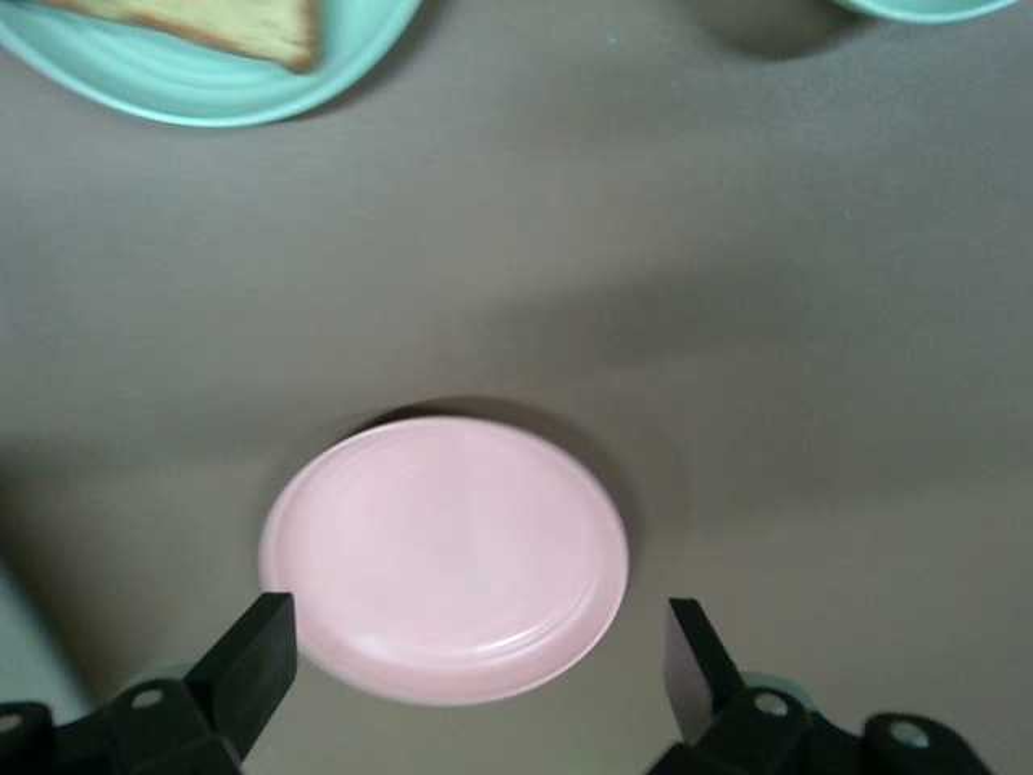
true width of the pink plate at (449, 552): 0.20 meters.
